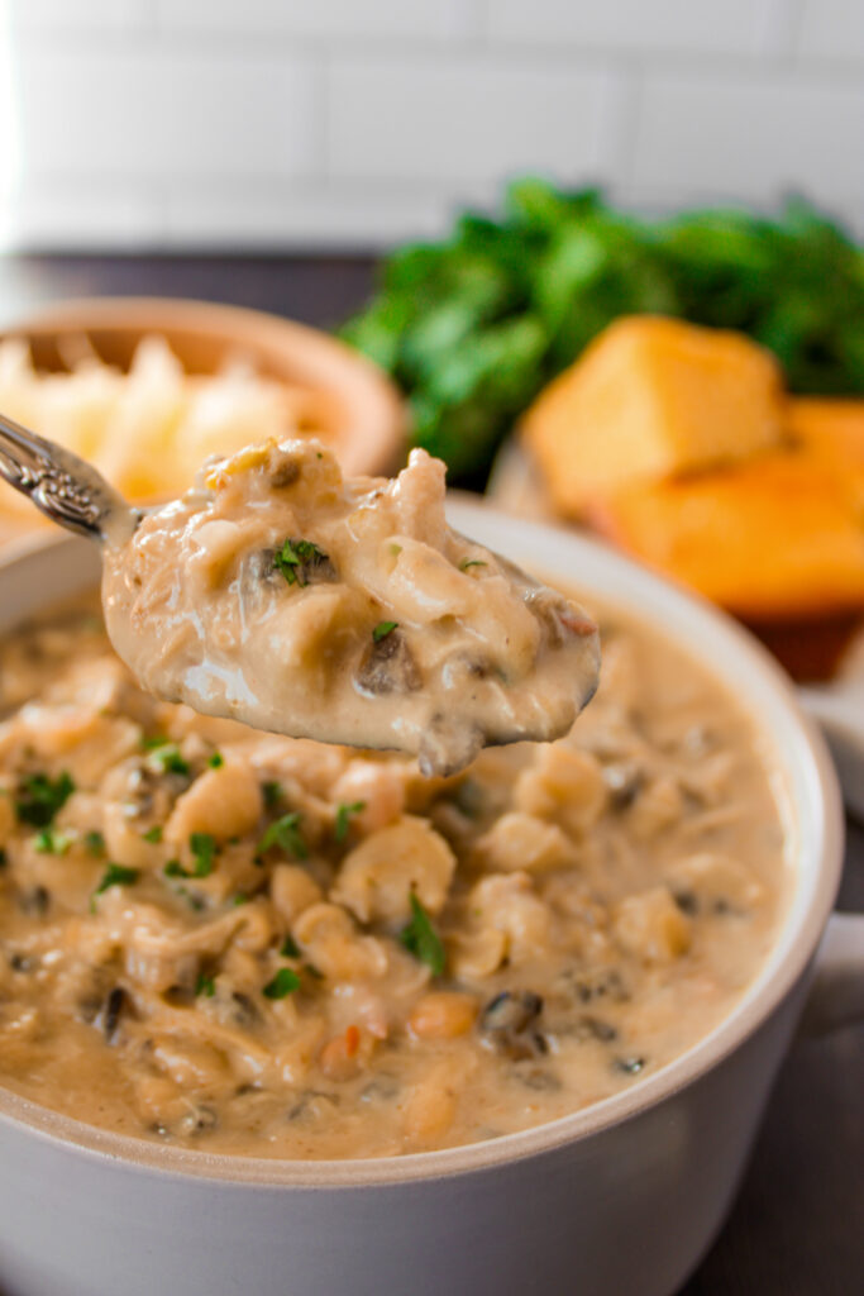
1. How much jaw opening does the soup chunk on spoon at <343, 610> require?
1.5 inches
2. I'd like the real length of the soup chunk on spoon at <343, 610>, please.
2.5 inches
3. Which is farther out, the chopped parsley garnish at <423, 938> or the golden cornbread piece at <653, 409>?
The golden cornbread piece
